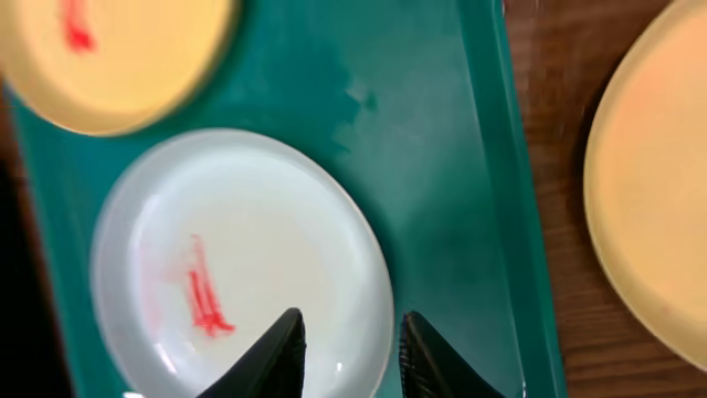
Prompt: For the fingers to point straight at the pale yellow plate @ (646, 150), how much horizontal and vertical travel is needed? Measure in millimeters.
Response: Right: 129 millimetres, up: 25 millimetres.

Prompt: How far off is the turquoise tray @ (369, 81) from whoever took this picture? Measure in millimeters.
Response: 188 millimetres.

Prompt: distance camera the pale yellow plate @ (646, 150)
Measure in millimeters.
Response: 155 millimetres.

